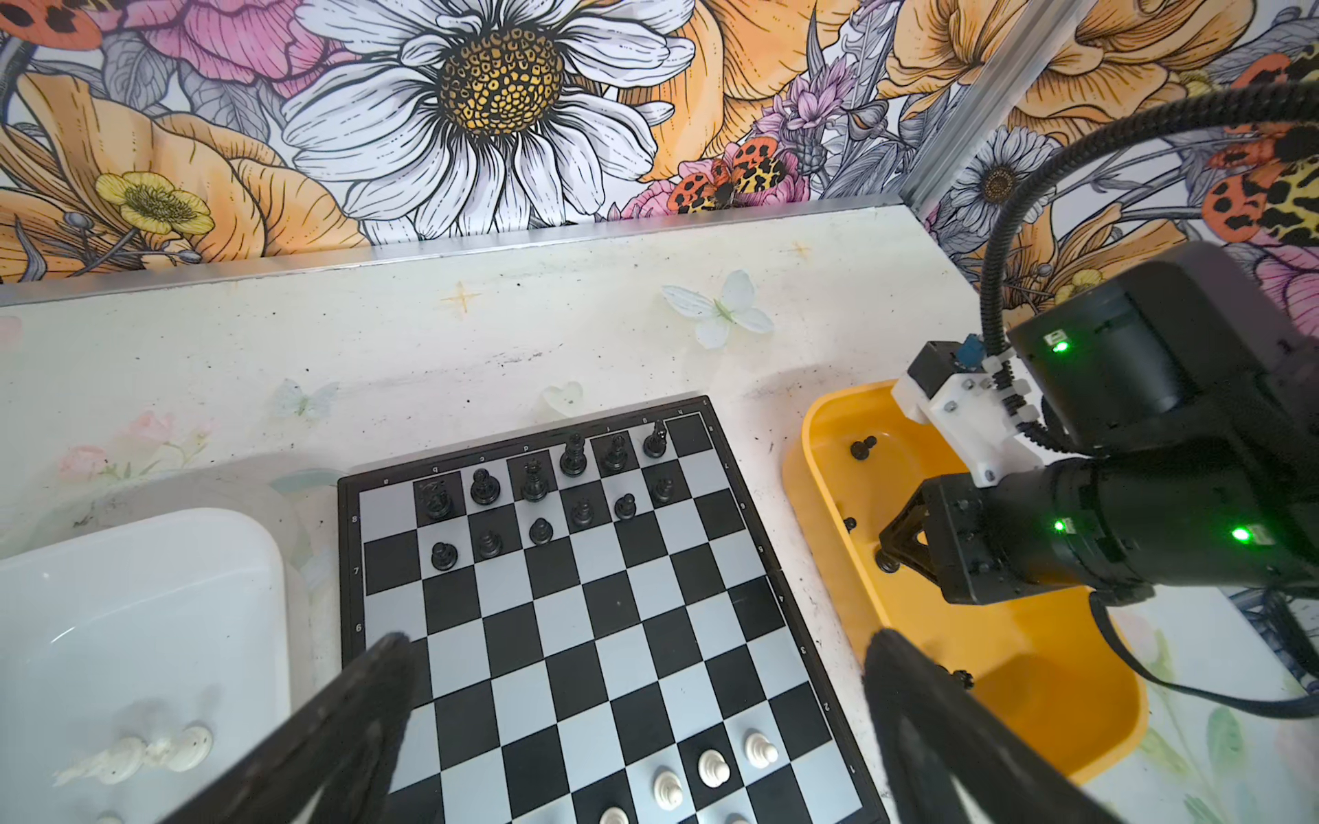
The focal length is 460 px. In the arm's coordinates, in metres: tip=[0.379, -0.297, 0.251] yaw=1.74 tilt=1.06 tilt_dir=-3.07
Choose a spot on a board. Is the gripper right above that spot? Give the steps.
Board: pixel (599, 643)
Spot straight below the gripper: (576, 708)
Gap right in the image ≈ 0.013 m
Gap up in the image ≈ 0.032 m
Image right, in the arm's axes = (cos(yaw), sin(yaw)) = (cos(1.74), sin(1.74)) = (-0.168, 0.986)
Image up, in the arm's axes = (-sin(yaw), cos(yaw)) = (-0.986, -0.168)
Move = gap right × image right + gap up × image up = 0.013 × (-0.168, 0.986) + 0.032 × (-0.986, -0.168) = (-0.034, 0.007) m
New position = tip + move = (0.379, -0.297) + (-0.034, 0.007) = (0.345, -0.290) m
Distance to move = √((-0.034)² + 0.007²) = 0.035 m
Lined up (within 0.02 m)? 0.035 ≥ 0.02, so no
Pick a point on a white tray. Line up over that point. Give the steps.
White tray: pixel (142, 605)
Spot straight below the gripper: (576, 708)
Gap right in the image ≈ -0.254 m
Gap up in the image ≈ 0.049 m
Image right, in the arm's axes = (cos(yaw), sin(yaw)) = (cos(1.74), sin(1.74)) = (-0.168, 0.986)
Image up, in the arm's axes = (-sin(yaw), cos(yaw)) = (-0.986, -0.168)
Move = gap right × image right + gap up × image up = -0.254 × (-0.168, 0.986) + 0.049 × (-0.986, -0.168) = (-0.006, -0.259) m
New position = tip + move = (0.379, -0.297) + (-0.006, -0.259) = (0.373, -0.556) m
Distance to move = √((-0.006)² + (-0.259)²) = 0.259 m
Lined up before the move (within 0.02 m)? 0.259 ≥ 0.02, so no
